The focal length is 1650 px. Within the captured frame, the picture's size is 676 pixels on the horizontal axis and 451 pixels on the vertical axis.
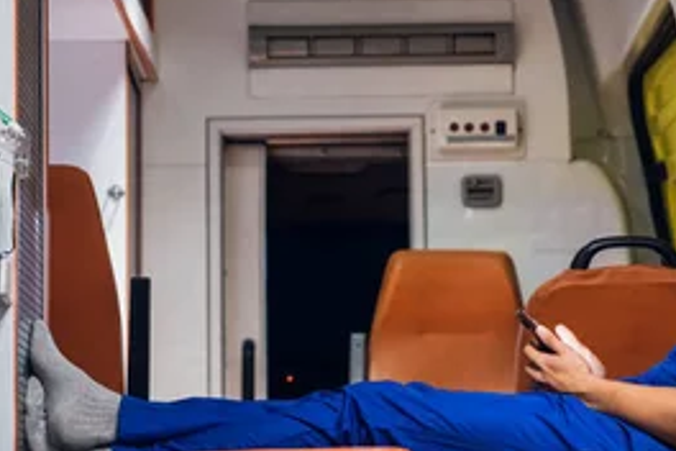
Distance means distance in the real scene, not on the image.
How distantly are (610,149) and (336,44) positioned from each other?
1.25 metres

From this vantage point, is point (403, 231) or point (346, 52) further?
point (403, 231)

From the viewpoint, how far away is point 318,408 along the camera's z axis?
3.89 metres

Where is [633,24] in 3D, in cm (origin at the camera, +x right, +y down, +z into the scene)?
(119, -81, 665)

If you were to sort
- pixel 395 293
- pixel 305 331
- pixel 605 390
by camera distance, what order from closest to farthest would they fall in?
pixel 605 390 → pixel 395 293 → pixel 305 331

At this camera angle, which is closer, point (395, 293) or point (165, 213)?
point (395, 293)

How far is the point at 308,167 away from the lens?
894cm

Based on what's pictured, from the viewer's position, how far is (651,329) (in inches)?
202

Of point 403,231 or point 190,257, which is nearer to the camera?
point 190,257

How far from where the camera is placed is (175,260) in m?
6.97

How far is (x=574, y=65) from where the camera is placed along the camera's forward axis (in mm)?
7107

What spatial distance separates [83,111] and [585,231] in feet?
7.05

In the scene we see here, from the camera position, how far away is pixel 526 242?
6983 millimetres

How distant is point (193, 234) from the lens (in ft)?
22.9

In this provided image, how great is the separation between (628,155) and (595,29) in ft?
1.80

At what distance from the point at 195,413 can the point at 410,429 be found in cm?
50

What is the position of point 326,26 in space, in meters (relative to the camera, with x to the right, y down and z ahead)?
(-0.05, -0.85, 7.12)

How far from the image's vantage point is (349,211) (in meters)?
10.5

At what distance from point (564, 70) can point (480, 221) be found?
751 millimetres

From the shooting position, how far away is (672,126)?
671cm

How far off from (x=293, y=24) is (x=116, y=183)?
115 cm

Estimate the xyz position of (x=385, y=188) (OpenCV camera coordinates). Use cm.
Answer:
(28, -22, 994)

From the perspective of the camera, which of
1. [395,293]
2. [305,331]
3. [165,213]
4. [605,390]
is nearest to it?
[605,390]
